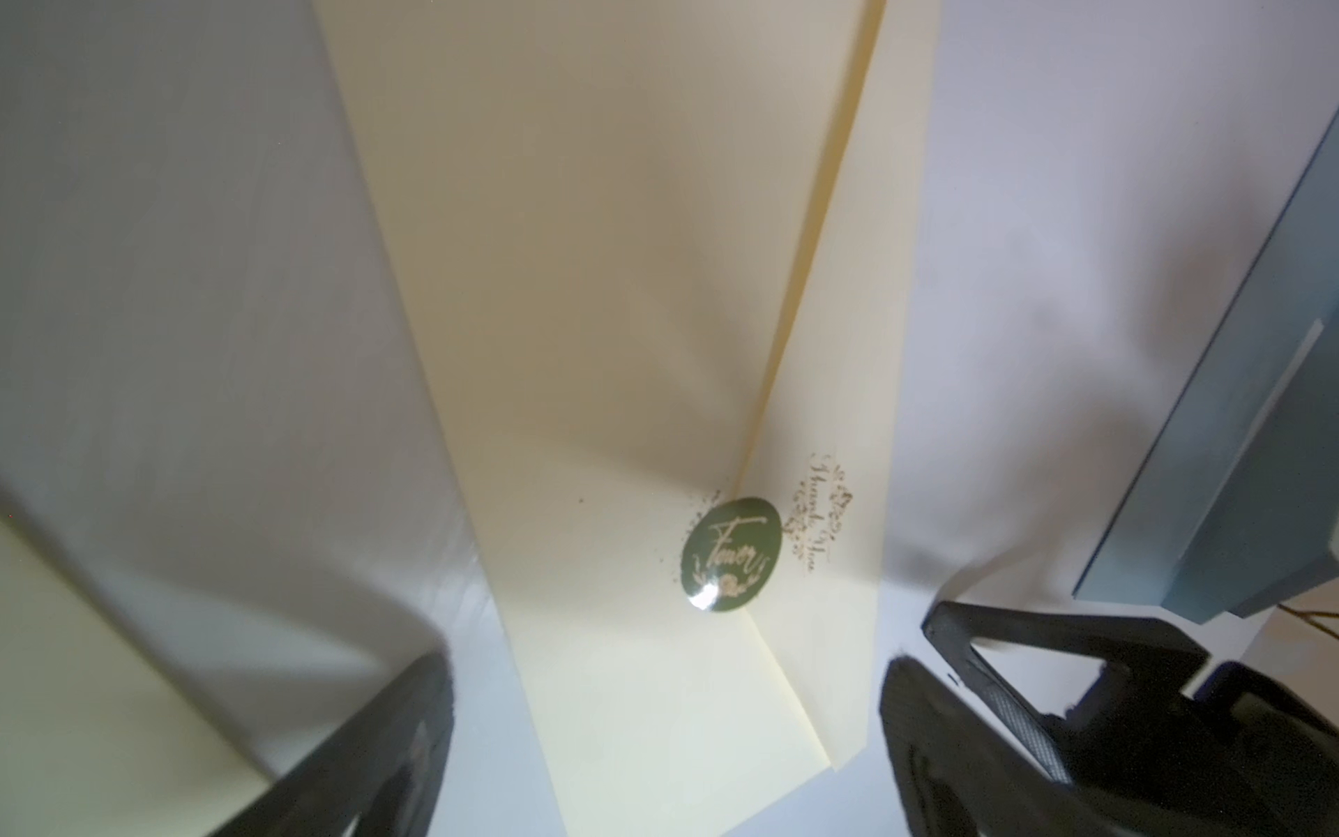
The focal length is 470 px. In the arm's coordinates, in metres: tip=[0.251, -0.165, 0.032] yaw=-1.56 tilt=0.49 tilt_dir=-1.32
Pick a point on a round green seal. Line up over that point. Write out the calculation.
Round green seal: at (732, 547)
Where the gripper would land: (627, 611)
Gap right in the image: about 0.029 m
Gap up in the image: about 0.009 m
Image right, in the arm's axes = (cos(yaw), sin(yaw)) = (cos(-1.56), sin(-1.56)) = (0.011, -1.000)
Image up, in the arm's axes = (-sin(yaw), cos(yaw)) = (1.000, 0.011)
Move = gap right * image right + gap up * image up = 0.029 * (0.011, -1.000) + 0.009 * (1.000, 0.011) = (0.009, -0.029) m
Target = tip + move = (0.251, -0.165) + (0.009, -0.029) = (0.260, -0.194) m
Distance to move = sqrt(0.009^2 + (-0.029)^2) = 0.030 m
Lined up before the move (within 0.02 m)? 0.030 >= 0.02, so no
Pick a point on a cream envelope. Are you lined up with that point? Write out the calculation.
Cream envelope: at (597, 149)
Where the gripper would land: (627, 611)
Gap right in the image: about -0.003 m
Gap up in the image: about 0.092 m
Image right, in the arm's axes = (cos(yaw), sin(yaw)) = (cos(-1.56), sin(-1.56)) = (0.011, -1.000)
Image up, in the arm's axes = (-sin(yaw), cos(yaw)) = (1.000, 0.011)
Move = gap right * image right + gap up * image up = -0.003 * (0.011, -1.000) + 0.092 * (1.000, 0.011) = (0.092, 0.004) m
Target = tip + move = (0.251, -0.165) + (0.092, 0.004) = (0.343, -0.161) m
Distance to move = sqrt(0.092^2 + 0.004^2) = 0.092 m
Lined up (within 0.02 m)? 0.092 >= 0.02, so no
